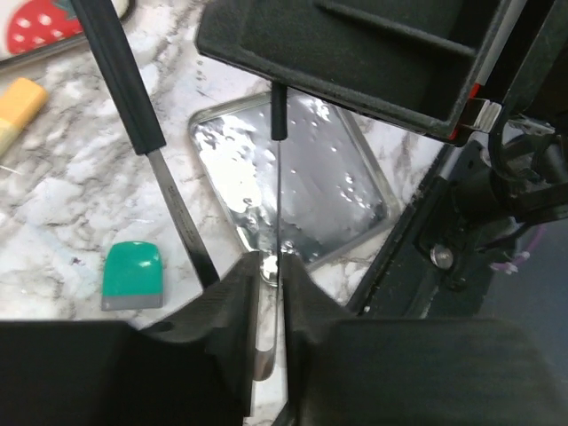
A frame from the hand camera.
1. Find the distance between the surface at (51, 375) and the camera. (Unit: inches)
approx. 1.2 inches
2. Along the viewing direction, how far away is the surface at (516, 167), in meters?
approx. 0.331 meters
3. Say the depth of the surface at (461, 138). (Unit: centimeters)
approx. 12.2 centimeters
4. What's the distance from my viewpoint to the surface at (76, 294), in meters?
approx. 0.265 meters
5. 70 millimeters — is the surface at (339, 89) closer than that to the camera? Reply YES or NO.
NO
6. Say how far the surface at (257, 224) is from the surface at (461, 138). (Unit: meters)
approx. 0.231 meters
